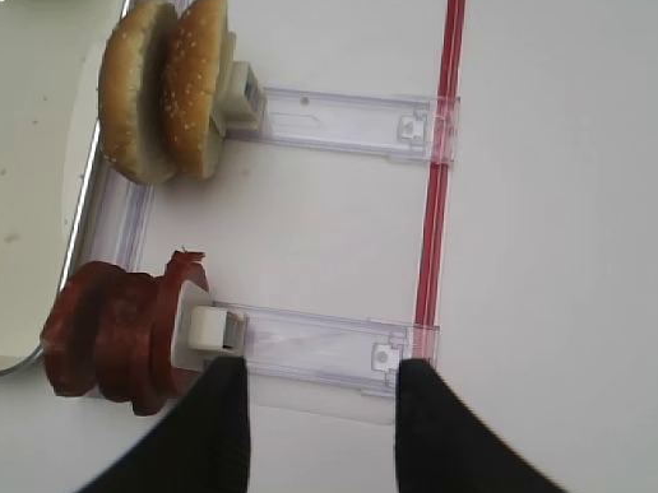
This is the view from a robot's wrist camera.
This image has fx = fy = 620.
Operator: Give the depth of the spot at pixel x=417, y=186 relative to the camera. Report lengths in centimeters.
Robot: 34.0 centimeters.
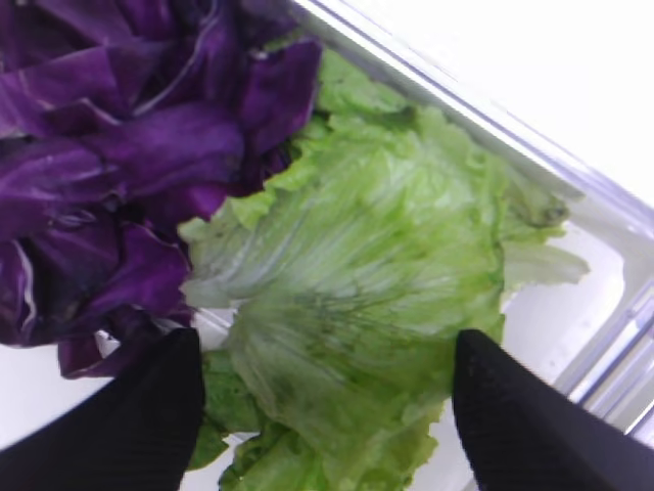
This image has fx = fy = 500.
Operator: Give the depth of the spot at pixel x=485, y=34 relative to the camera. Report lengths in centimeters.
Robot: 14.2 centimeters.
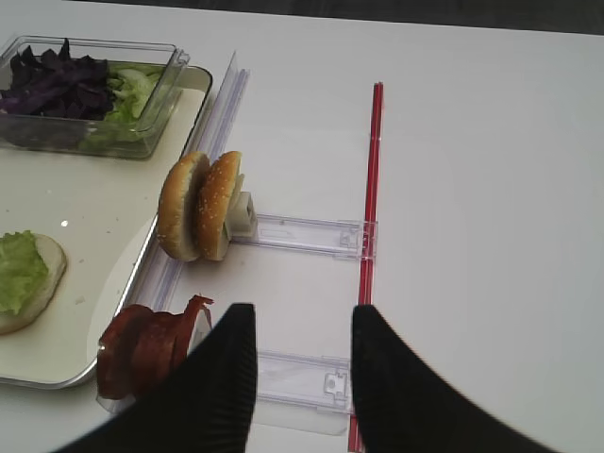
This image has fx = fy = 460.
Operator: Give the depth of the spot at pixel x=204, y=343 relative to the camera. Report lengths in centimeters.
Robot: 9.4 centimeters.
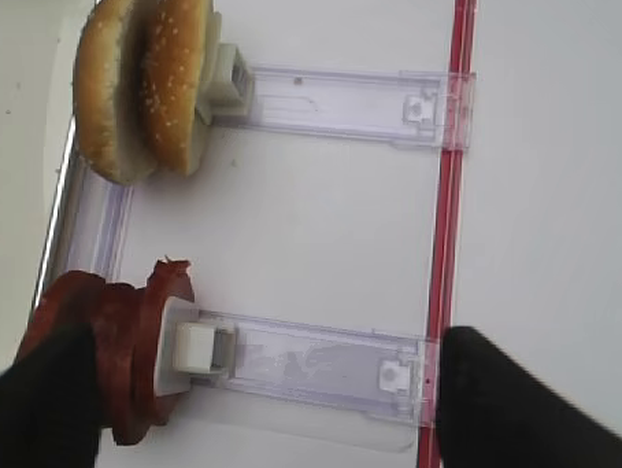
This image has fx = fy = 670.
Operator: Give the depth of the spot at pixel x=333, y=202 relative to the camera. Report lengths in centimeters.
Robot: 32.7 centimeters.
